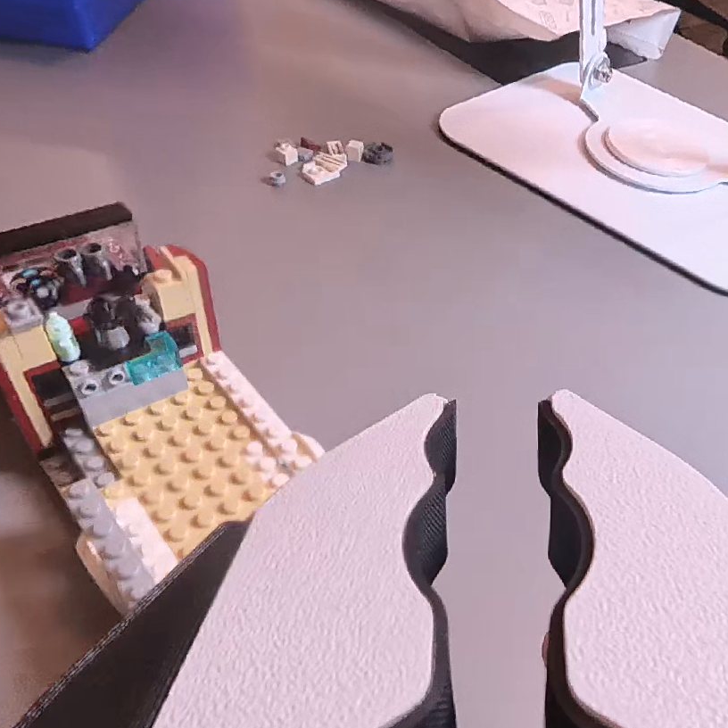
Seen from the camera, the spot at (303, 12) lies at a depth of 56.0 cm.
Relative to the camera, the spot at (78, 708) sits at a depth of 7.3 cm.
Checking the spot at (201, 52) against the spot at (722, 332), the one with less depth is the spot at (722, 332).
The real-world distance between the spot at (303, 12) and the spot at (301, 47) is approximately 5.8 cm.
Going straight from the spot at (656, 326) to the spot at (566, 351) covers 5.0 cm.
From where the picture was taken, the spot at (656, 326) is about 31.3 cm away.
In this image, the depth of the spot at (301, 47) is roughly 51.8 cm.
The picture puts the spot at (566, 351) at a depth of 30.0 cm.
